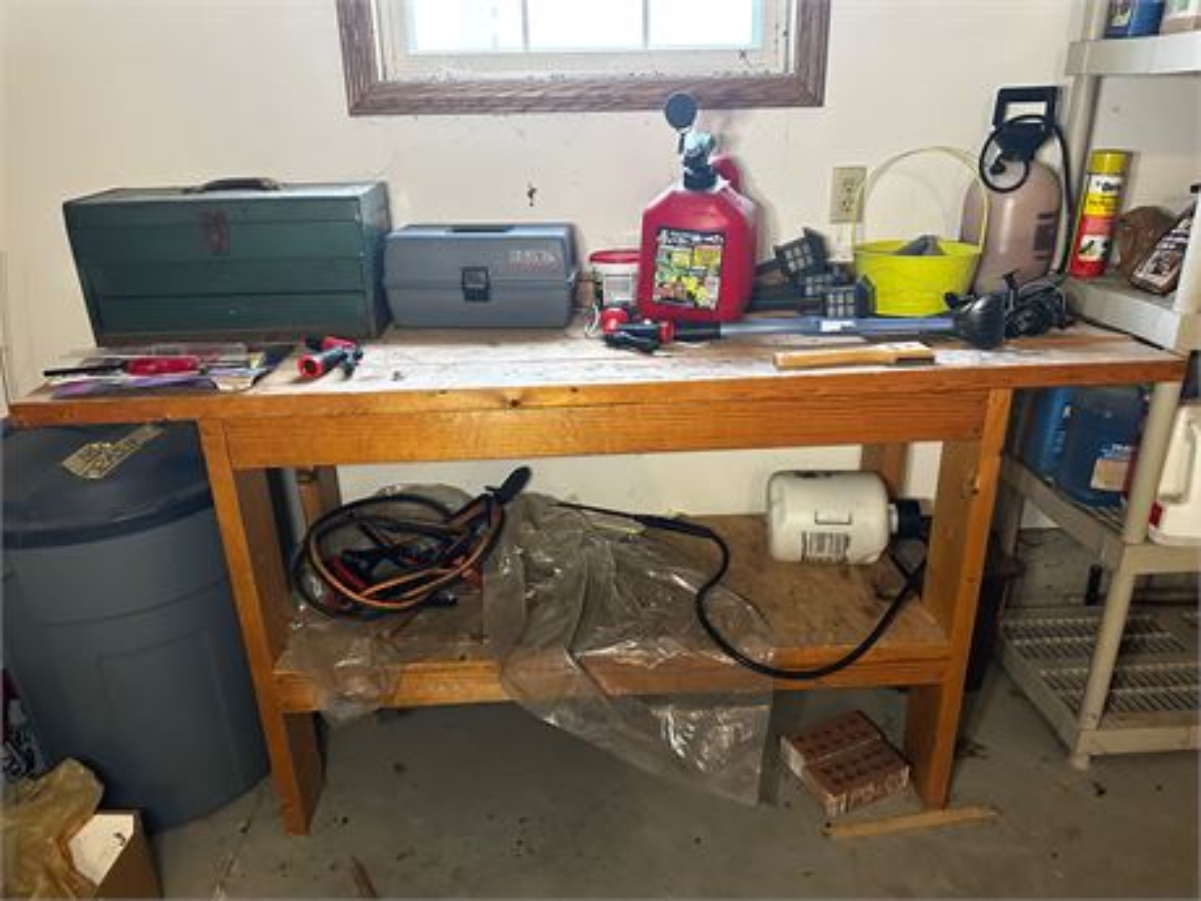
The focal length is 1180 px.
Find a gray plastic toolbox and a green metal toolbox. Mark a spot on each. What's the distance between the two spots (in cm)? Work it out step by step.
Gray plastic toolbox: at (481, 275), depth ≈ 196.3 cm
Green metal toolbox: at (231, 259), depth ≈ 190.7 cm
Offset across the image ≈ 40.1 cm
Depth offset = 196.3 − 190.7 = 5.6 cm
Straight-line distance = √(offset across the image² + depth offset²) = √(40.1² + 5.6²) = 40.5 cm
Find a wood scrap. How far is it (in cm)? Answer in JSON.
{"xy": [909, 823], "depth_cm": 205.0}
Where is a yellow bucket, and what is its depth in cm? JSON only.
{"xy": [920, 270], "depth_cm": 195.1}
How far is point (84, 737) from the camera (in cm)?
195.2
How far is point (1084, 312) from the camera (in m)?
2.04
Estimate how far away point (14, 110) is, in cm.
209.2
